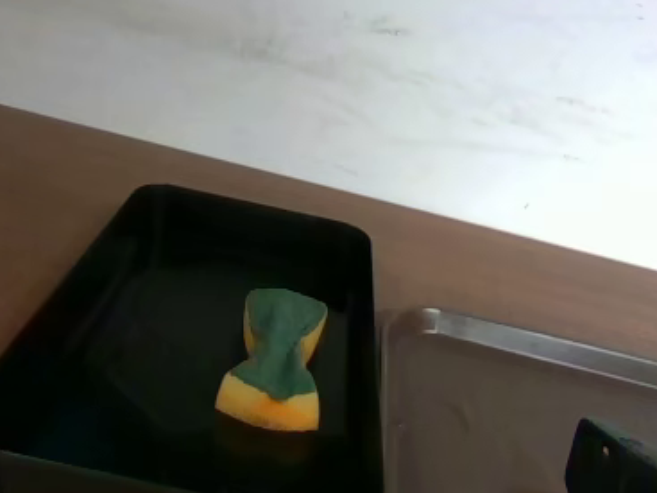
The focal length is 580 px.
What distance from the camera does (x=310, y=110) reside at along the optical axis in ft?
1.959

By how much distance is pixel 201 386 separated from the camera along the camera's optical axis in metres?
0.337

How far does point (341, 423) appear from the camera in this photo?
0.336 metres

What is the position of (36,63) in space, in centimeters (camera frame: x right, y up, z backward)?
(-31.7, 19.8, -60.8)

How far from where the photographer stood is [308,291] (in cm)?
44.7

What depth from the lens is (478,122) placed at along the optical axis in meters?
0.583

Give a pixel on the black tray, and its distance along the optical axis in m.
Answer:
(74, 355), 0.333 m

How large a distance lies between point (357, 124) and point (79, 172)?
0.909ft

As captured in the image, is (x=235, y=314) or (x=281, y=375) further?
(x=235, y=314)

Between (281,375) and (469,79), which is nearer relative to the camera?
(281,375)

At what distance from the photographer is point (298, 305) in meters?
0.369

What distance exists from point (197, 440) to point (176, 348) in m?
0.073

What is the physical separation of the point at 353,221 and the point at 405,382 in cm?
22.6

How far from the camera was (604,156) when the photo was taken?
1.913ft

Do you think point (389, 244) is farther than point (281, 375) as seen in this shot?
Yes

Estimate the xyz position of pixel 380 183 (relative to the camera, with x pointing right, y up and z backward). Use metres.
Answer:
(0.054, 0.067, -0.625)

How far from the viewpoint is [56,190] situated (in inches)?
19.52

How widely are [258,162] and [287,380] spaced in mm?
358
